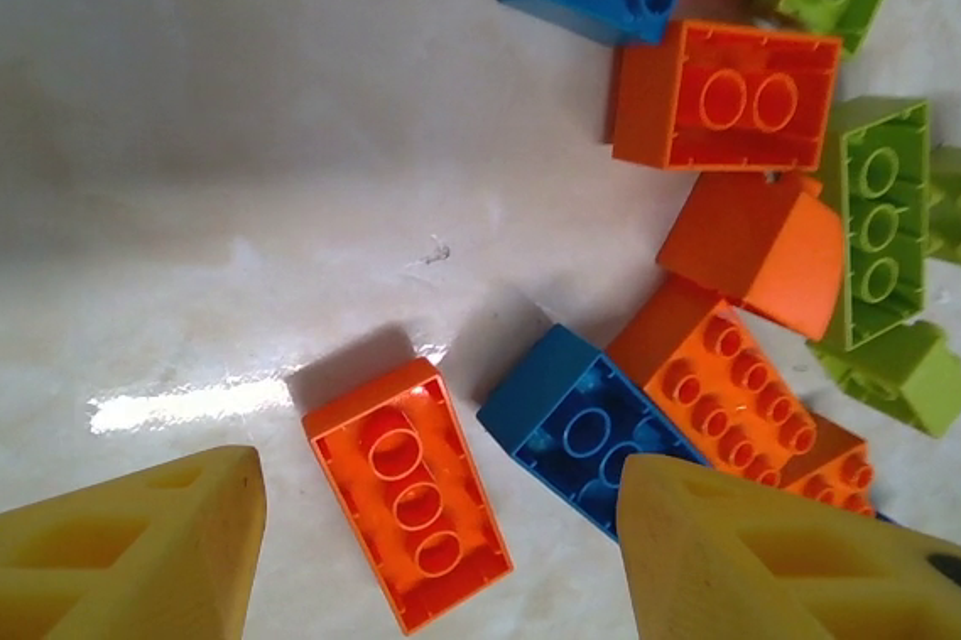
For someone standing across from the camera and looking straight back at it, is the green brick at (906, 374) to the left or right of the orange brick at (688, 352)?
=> left
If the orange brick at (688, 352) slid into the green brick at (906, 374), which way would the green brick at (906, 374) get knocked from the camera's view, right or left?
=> right
